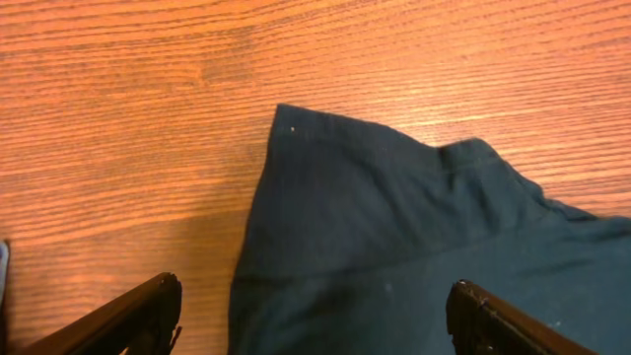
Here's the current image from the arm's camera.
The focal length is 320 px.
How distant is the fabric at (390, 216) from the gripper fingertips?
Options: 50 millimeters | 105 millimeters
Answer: 105 millimeters
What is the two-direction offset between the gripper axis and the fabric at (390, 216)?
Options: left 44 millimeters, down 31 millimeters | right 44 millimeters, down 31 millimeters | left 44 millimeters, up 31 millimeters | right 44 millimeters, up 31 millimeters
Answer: right 44 millimeters, down 31 millimeters
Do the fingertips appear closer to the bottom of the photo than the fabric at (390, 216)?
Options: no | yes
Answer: yes
